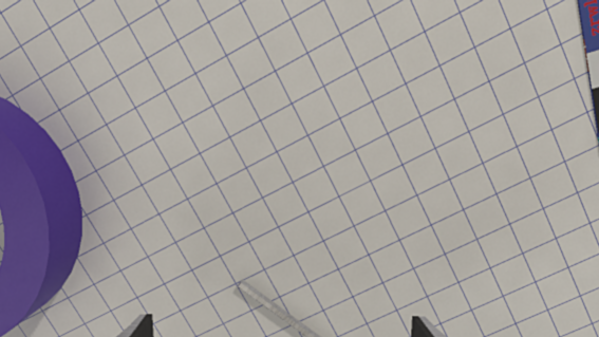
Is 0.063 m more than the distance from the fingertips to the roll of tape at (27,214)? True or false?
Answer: false
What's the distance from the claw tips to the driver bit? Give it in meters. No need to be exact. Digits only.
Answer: 0.02
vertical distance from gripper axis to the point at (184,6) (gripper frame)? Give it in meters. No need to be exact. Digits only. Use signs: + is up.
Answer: 0.12
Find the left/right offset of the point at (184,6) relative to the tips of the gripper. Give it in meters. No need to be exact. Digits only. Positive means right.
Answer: -0.04
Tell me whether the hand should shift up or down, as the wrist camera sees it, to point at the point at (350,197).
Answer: up
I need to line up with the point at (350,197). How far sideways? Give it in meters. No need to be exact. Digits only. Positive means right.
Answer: 0.03
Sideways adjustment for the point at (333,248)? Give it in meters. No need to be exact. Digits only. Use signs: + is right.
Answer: 0.02
